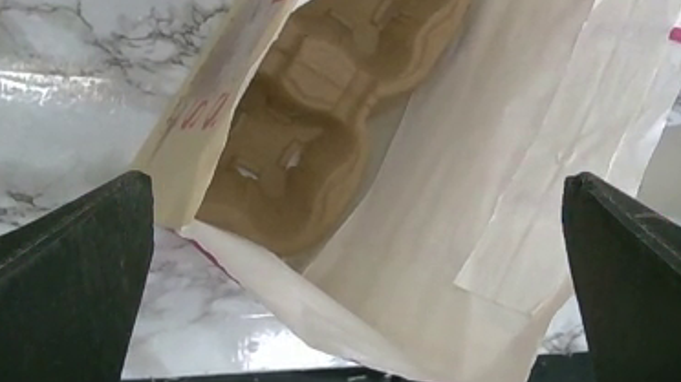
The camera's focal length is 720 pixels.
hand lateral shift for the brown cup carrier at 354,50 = left: 1.4 cm
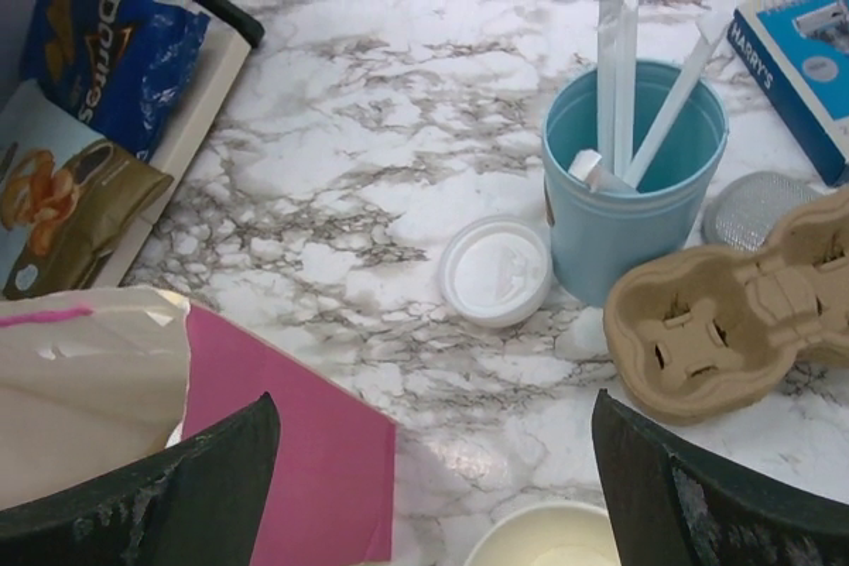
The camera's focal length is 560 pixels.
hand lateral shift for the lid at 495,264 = right: 4.1 cm
